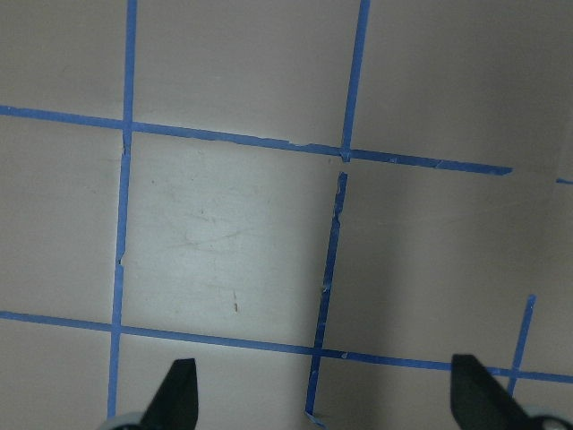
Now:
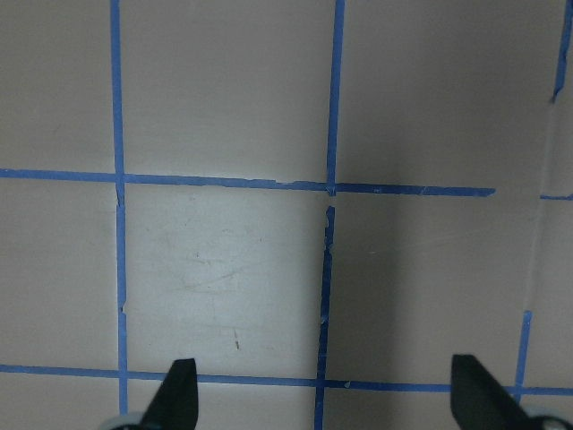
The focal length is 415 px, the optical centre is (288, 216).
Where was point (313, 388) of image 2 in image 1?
[310, 356]
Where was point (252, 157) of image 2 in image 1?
[266, 114]
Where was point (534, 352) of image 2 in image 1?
[534, 337]
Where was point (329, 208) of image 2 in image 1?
[342, 174]
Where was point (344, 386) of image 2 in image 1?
[341, 357]
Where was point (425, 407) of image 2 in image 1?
[420, 383]
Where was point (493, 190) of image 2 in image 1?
[510, 169]
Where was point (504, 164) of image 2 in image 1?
[524, 143]
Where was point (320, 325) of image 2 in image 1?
[322, 293]
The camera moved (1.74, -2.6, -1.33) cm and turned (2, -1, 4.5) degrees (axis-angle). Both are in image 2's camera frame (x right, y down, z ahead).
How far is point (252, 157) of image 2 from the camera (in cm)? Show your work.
In image 1: (266, 114)
Lens distortion: small
Without the rotation = (266, 114) rotated by (-2, 1, -4.5) degrees = (266, 131)
Parallax in y = 131 - 157 = -26 px
Pixels from centre = 131 - 216 = -85 px
Depth = (focal length × move down - pixels from centre × move ahead) / parallax = (415 × (-2.6) - (-85) × (-1.33)) / (-26) = (-1079 - 113.05) / (-26) = -1192.05 / (-26) = 45.8 cm
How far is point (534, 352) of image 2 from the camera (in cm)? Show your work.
In image 1: (534, 337)
Lens distortion: small
Without the rotation = (534, 337) rotated by (-2, 1, -4.5) degrees = (556, 334)
Parallax in x = 556 - 534 = 22 px
Pixels from centre = 556 - 288 = 268 px
Depth = (focal length × move right - pixels from centre × move ahead) / parallax = (415 × 1.74 - 268 × (-1.33)) / 22 = (722.1 - (-356.44)) / 22 = 1078.54 / 22 = 49.0 cm
